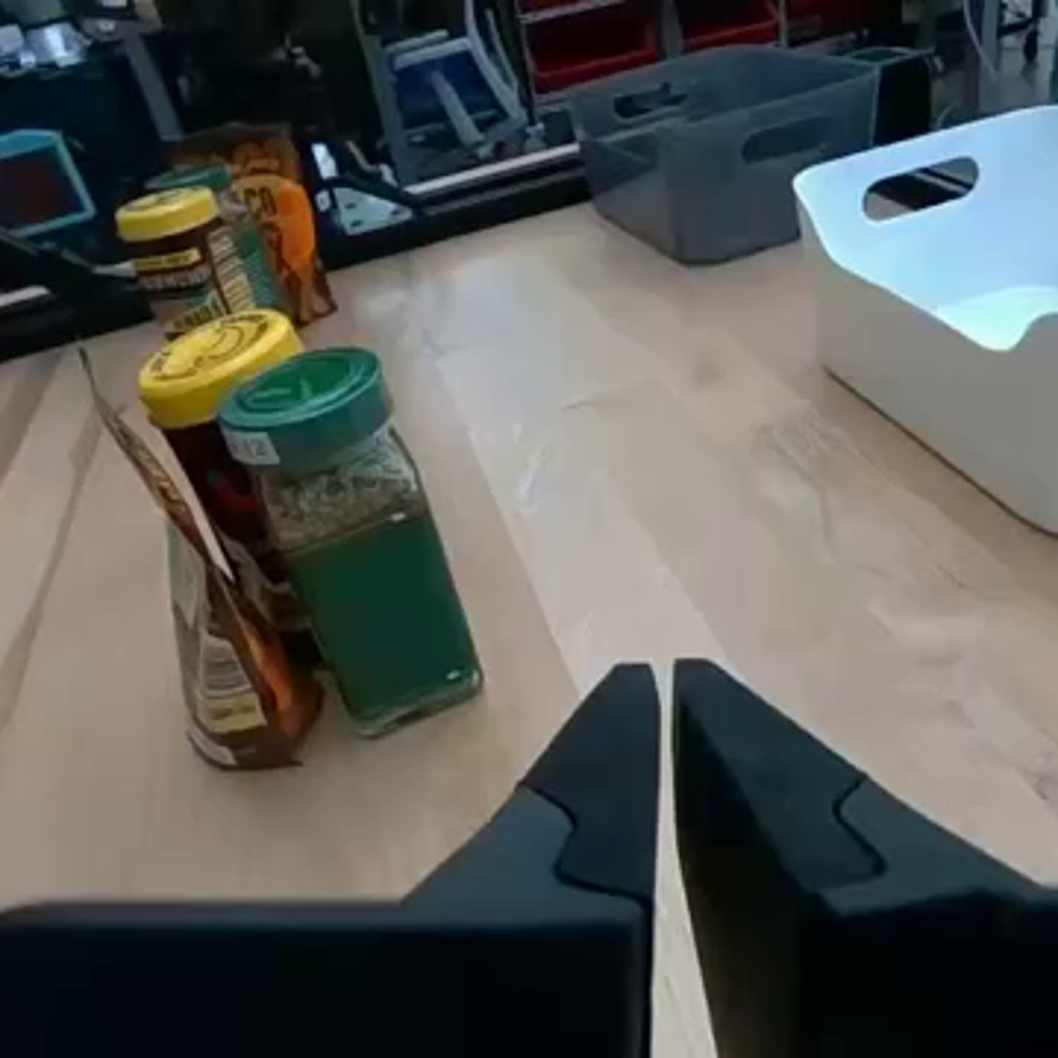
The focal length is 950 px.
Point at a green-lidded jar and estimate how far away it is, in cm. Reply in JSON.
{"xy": [310, 430], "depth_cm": 23.5}
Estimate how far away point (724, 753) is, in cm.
7.9
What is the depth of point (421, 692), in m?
0.28
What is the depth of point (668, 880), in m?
0.09
